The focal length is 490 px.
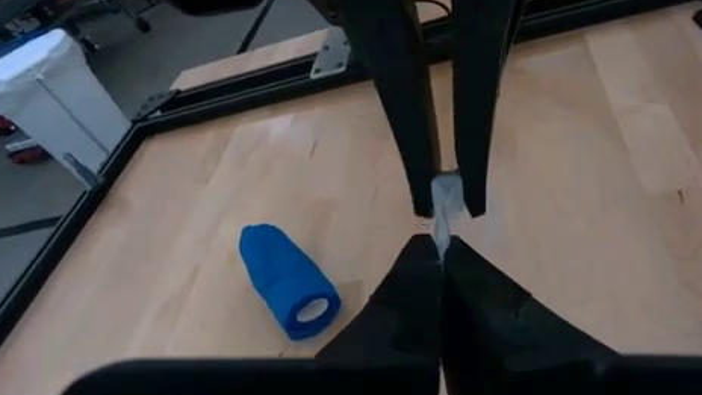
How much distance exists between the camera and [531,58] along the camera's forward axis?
1.646ft

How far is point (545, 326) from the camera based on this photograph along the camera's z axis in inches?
2.53

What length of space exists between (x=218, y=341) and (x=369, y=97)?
311mm

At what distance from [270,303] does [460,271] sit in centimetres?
30.5

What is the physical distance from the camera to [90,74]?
7.488ft

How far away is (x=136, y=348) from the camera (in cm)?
43.8

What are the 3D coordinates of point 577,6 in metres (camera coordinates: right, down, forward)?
(0.247, -0.208, 0.505)

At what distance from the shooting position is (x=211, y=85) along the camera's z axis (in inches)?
28.33

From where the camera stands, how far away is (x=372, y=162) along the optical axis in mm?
486

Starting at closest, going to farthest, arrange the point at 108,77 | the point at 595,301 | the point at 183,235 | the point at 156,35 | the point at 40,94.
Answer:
the point at 595,301 → the point at 183,235 → the point at 40,94 → the point at 108,77 → the point at 156,35

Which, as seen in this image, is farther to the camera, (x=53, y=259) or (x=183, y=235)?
(x=53, y=259)

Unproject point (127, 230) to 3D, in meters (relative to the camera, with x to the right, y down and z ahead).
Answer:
(-0.249, 0.037, 0.573)

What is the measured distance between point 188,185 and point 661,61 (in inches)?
20.37

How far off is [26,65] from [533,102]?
7.383 feet

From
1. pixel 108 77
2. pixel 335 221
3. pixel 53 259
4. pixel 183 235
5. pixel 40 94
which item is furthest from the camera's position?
pixel 108 77

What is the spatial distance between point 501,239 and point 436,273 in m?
0.30

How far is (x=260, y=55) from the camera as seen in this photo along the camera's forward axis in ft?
2.47

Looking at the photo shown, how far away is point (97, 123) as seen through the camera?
2.35 m

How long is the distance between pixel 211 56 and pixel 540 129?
2.78m

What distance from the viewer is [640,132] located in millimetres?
378

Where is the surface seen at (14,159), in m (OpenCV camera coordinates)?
(-1.875, -0.216, 2.870)

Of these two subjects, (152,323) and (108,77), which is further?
(108,77)
